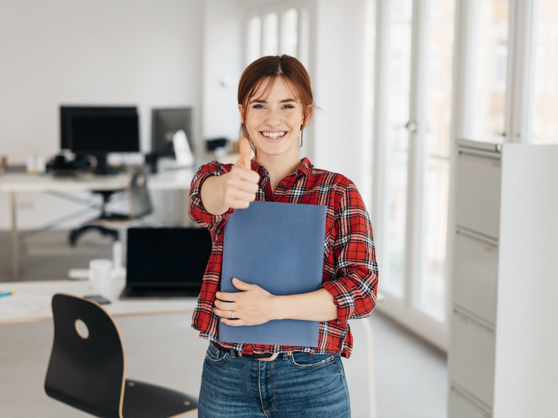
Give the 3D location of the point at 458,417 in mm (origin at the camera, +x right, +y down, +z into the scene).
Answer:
(712, 827, 2648)

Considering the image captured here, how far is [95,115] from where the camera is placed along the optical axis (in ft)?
20.1

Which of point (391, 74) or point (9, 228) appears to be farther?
point (9, 228)

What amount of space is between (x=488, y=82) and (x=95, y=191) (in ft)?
14.4

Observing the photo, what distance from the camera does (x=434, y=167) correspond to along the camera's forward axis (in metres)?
4.10

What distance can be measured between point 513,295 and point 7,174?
15.7 feet

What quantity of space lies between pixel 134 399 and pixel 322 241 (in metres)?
1.37

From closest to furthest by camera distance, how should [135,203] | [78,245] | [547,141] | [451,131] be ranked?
[547,141] → [451,131] → [135,203] → [78,245]

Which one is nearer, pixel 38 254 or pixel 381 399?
pixel 381 399

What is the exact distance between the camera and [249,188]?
1157 mm

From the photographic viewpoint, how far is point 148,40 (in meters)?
7.68

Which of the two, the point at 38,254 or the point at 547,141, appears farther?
the point at 38,254

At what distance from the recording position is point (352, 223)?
4.21 ft

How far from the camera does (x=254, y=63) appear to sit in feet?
4.24

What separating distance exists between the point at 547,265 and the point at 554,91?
99 centimetres

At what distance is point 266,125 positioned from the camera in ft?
4.22

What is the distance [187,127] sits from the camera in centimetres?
639

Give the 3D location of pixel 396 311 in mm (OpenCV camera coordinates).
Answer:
(808, 705, 4596)

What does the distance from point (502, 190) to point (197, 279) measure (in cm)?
126

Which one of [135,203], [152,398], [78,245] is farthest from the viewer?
[78,245]

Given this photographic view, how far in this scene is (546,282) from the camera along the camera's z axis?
234 centimetres

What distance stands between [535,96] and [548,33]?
288 millimetres

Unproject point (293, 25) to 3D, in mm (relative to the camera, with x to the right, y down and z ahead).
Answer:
(129, -1671, 6077)
